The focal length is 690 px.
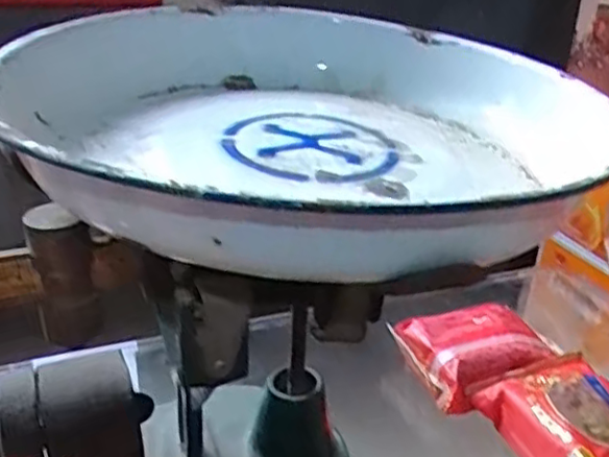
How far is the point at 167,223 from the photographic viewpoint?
8.29 inches

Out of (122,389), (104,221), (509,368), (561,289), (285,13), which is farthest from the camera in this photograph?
(561,289)

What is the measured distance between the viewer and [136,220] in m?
0.218

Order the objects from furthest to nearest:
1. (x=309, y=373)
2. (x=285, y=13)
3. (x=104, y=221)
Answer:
(x=285, y=13) → (x=309, y=373) → (x=104, y=221)

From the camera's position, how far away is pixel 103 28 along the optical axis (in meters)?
0.388

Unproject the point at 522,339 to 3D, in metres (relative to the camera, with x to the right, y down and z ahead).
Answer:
(0.168, 0.086, 0.524)

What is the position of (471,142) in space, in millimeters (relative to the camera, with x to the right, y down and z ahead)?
(89, -46, 361)

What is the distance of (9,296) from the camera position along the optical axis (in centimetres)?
30.3

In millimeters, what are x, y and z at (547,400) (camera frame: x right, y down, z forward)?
(162, 114, 453)

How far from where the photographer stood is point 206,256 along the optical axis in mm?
221

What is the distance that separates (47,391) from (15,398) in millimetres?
15

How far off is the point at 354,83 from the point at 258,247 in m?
0.238

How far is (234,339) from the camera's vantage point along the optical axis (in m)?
0.267

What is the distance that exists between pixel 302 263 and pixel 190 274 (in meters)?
0.075

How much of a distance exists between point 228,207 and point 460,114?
0.239 m

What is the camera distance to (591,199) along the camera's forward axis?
3.907ft

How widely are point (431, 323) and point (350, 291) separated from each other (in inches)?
10.90

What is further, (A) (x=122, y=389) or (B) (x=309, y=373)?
(B) (x=309, y=373)

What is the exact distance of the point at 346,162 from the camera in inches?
12.17

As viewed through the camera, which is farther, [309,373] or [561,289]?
[561,289]

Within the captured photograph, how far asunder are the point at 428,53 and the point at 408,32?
0.020 m

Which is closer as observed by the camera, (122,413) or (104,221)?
(104,221)

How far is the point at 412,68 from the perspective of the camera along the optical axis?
0.416 metres
